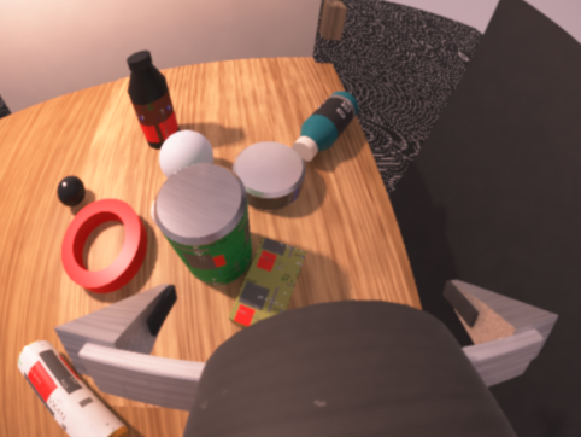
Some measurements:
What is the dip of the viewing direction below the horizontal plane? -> 60°
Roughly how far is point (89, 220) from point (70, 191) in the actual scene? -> 2.0 inches
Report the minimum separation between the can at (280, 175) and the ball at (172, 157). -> 1.0 inches
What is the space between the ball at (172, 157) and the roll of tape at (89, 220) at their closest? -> 2.1 inches
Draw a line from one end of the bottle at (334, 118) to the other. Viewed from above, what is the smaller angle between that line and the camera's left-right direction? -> 58°
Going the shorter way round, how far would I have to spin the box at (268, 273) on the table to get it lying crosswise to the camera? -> 71°
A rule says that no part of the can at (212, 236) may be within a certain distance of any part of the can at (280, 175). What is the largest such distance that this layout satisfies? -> 1.2 inches
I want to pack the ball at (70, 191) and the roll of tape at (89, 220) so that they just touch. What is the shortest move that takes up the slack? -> 1.0 inches
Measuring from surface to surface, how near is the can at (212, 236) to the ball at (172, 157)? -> 1.8 inches
